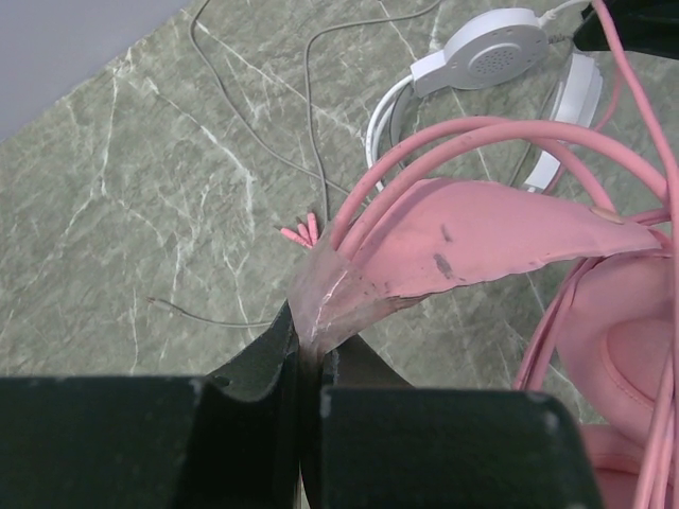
depth from camera for the spot at column 40, row 280
Spell it out. nineteen inches
How far does the camera sit from the spot at column 301, row 356? Spell it out. four inches
Give the 3D distance separating the spot at column 258, row 322 and the spot at column 180, row 438. Spell it out. sixteen inches
